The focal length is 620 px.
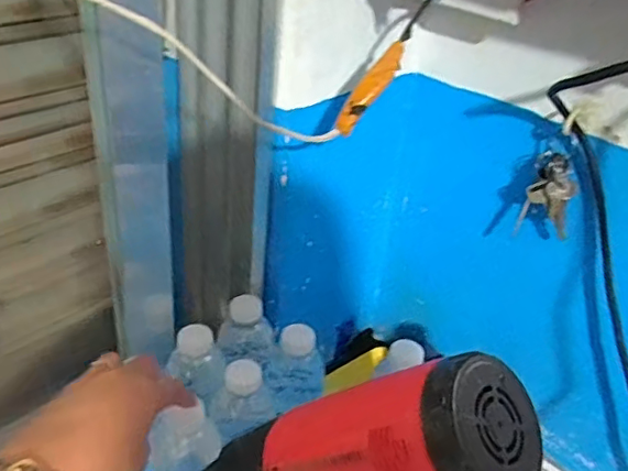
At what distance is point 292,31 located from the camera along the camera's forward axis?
0.52m

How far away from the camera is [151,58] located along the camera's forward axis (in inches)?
16.97

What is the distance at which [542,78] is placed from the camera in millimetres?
571

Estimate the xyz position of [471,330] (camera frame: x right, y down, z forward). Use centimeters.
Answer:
(19.4, 11.8, 76.2)

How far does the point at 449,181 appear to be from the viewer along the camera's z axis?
2.264 ft

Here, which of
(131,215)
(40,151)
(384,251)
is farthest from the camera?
(384,251)

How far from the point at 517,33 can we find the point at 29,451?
0.52 meters

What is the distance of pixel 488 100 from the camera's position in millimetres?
615

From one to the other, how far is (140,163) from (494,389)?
31.1cm

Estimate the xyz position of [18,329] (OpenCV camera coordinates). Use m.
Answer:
(-0.376, 0.120, 0.783)

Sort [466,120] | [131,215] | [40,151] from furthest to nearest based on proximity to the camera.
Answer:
[40,151], [466,120], [131,215]

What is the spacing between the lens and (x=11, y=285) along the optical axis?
75.6 centimetres

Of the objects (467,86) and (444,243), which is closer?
(467,86)

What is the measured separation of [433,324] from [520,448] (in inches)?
19.98

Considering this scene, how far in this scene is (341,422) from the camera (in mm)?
322

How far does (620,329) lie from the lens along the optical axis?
587 mm

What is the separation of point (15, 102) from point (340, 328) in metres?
0.47

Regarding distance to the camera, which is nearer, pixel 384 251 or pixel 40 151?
pixel 40 151

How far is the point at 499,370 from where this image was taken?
0.30m

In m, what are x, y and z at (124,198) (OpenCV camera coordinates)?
(-0.150, -0.029, 0.489)

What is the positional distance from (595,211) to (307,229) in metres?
0.28

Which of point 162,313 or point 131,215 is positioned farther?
point 162,313

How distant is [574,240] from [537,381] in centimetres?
20.9
